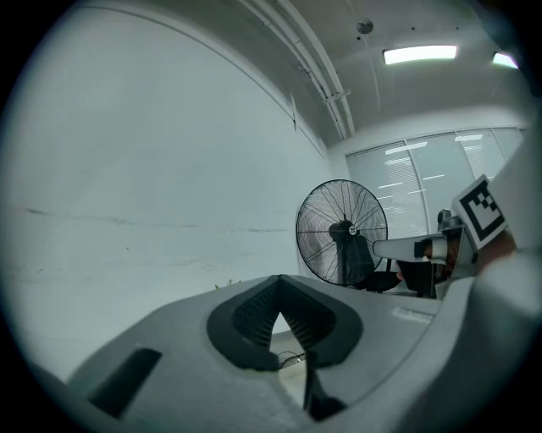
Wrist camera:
the spot at pixel (210, 244) camera distance (centimeters): 39.0
far object the spot at pixel (169, 282) vs the spot at pixel (276, 268): spot at pixel (276, 268)
deeper of the spot at pixel (189, 220) and the spot at pixel (256, 254): spot at pixel (256, 254)
the spot at pixel (232, 170) z-depth (centimeters): 50.1
